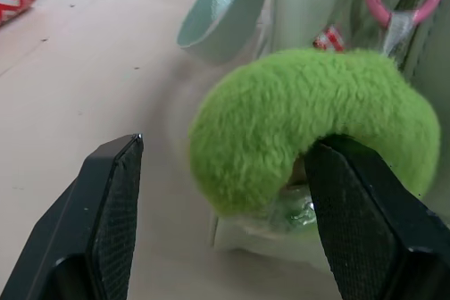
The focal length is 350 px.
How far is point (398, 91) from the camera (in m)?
0.086
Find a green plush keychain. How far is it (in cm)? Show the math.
Position in the image: (312, 129)
Opposite edges: (190, 141), (437, 116)
Apparent size = √((437 − 190)² + (141 − 116)²) = 248 px
Physical size ≈ 6.3 cm
Distance from the camera = focal length × physical size ÷ apparent size = 350 × 6.3 ÷ 248 = 8.9 cm
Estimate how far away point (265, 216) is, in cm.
10.1
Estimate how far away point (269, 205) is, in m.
0.099
